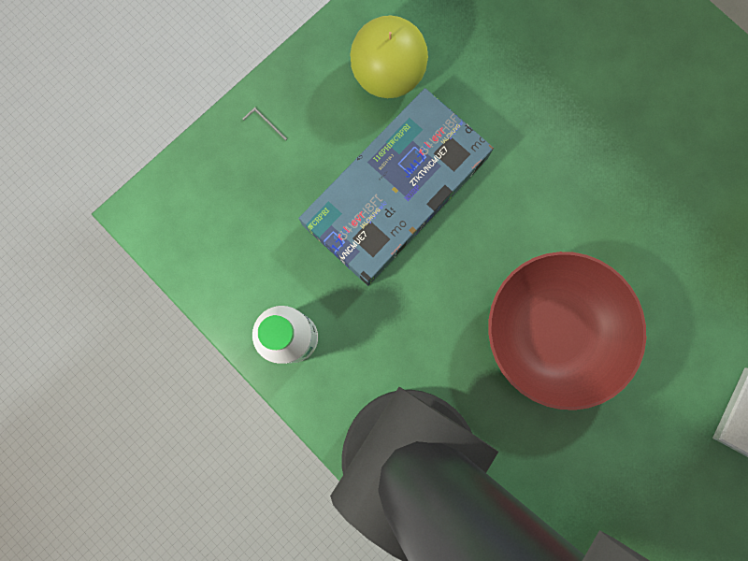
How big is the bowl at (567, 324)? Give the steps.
Actual size ≈ 15.4 cm
Opposite edges: (567, 251), (567, 409)
Apparent size = 409 - 251 = 158 px
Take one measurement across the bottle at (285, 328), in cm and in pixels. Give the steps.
Actual size ≈ 5.1 cm
Opposite edges: (285, 306), (285, 363)
Apparent size = 363 - 306 = 57 px
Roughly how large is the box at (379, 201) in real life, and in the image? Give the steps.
Actual size ≈ 19.4 cm
Opposite edges: (332, 252), (459, 117)
Apparent size = √((459 - 332)² + (252 - 117)²) = 185 px
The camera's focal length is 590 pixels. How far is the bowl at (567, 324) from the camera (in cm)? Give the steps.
Distance = focal length · actual size / apparent size = 590 · 15.4 / 158 = 57.5 cm
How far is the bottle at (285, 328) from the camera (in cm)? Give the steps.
Distance = focal length · actual size / apparent size = 590 · 5.1 / 57 = 52.8 cm
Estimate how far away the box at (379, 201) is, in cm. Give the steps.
Distance = focal length · actual size / apparent size = 590 · 19.4 / 185 = 61.9 cm
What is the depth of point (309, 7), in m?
1.505
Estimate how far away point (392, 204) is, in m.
0.604
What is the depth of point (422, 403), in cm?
47.6
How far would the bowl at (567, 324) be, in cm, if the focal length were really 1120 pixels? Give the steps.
Distance = focal length · actual size / apparent size = 1120 · 15.4 / 158 = 109.2 cm
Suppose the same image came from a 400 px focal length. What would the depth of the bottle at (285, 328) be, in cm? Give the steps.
Distance = focal length · actual size / apparent size = 400 · 5.1 / 57 = 35.8 cm
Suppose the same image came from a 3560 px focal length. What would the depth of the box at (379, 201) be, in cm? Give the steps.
Distance = focal length · actual size / apparent size = 3560 · 19.4 / 185 = 373.3 cm
